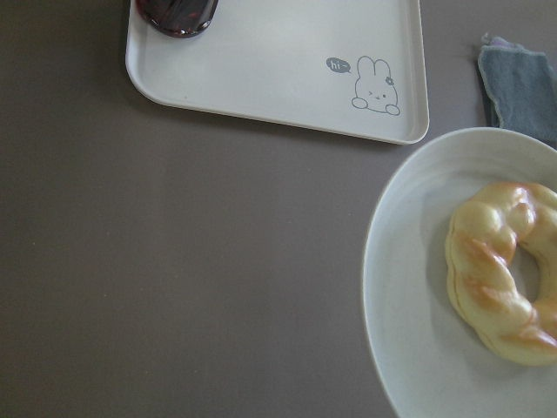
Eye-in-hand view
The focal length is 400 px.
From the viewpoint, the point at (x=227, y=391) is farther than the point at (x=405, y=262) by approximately 0.098 meters.
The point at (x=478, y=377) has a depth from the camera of 0.206 meters.
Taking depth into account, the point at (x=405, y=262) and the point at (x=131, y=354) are 0.206 meters apart.
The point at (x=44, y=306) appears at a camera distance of 0.280 meters.
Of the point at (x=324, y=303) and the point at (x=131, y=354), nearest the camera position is the point at (x=131, y=354).
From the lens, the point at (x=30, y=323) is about 0.275 meters away.
